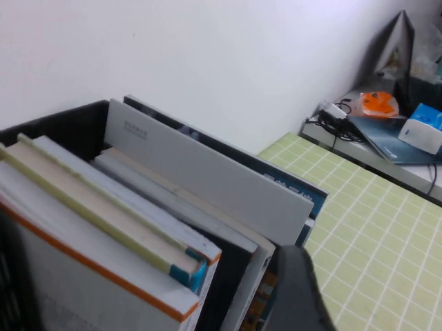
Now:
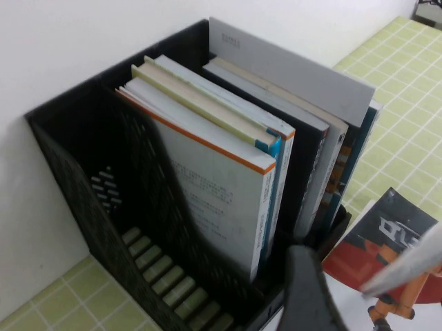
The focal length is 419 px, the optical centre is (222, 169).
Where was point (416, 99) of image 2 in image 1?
hidden
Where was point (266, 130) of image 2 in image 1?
[186, 251]
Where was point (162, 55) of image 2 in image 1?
[44, 136]
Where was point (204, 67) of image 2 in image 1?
[97, 158]
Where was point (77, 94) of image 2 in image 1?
out of view
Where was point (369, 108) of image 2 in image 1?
[304, 226]
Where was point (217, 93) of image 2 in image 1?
[117, 194]
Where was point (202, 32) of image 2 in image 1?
[99, 116]
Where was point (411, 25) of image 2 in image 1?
[301, 142]
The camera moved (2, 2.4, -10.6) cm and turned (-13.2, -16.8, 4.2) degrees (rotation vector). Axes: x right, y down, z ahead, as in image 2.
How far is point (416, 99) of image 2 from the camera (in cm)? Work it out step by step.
Match in image 1: hidden, so can't triangulate
Estimated depth ≈ 82.7 cm
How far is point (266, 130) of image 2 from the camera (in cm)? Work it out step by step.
Match in image 1: (186, 251)
Lens distortion: small
Without the rotation = (186, 251) rotated by (13.2, 16.8, -4.2) degrees = (313, 151)
Shift in x = 313 - 266 = 47 px
Pixels from centre = 313 - 222 = 91 px
Depth = (focal length · move right - pixels from centre · move ahead) / shift = (419 · 2 - 91 · (-10.6)) / 47 = (838 - (-964.6)) / 47 = 1802.6 / 47 = 38.4 cm
